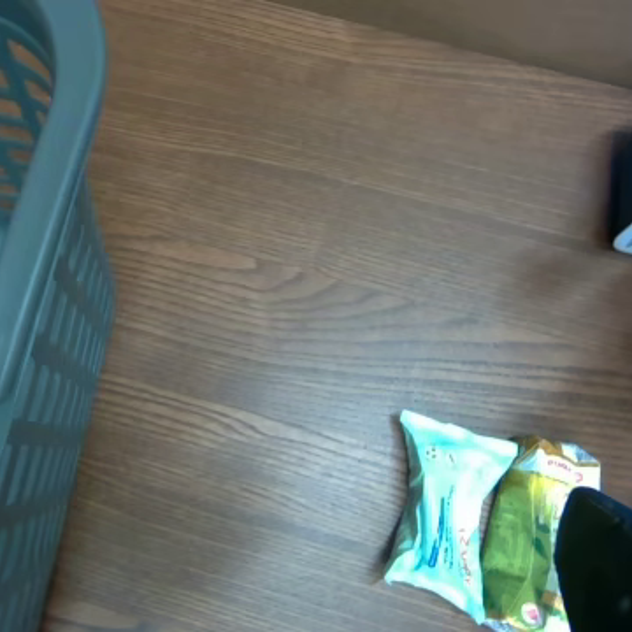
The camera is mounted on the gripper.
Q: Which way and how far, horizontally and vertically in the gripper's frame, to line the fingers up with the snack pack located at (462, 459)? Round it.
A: To center the snack pack located at (462, 459) on the tool axis, the gripper moves 0.16 m to the right and 0.20 m down.
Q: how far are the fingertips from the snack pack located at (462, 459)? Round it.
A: From the end effector fingertips to the snack pack located at (462, 459) it is 0.36 m.
